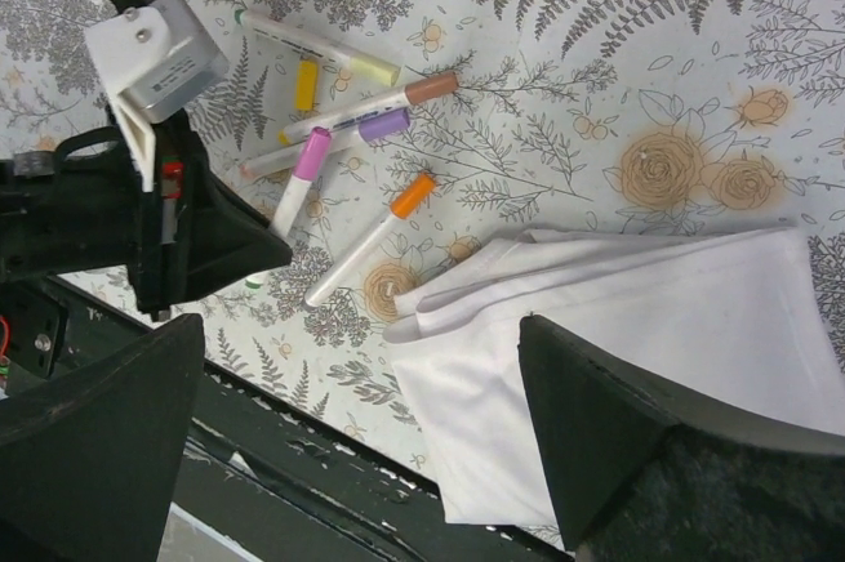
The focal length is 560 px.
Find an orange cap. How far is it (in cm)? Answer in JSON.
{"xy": [405, 201], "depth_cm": 34.8}
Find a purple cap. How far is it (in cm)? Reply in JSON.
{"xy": [379, 126], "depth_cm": 35.0}
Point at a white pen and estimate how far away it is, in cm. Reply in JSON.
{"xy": [307, 43], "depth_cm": 36.1}
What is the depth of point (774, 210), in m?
0.29
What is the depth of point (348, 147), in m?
0.37
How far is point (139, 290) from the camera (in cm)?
28.1
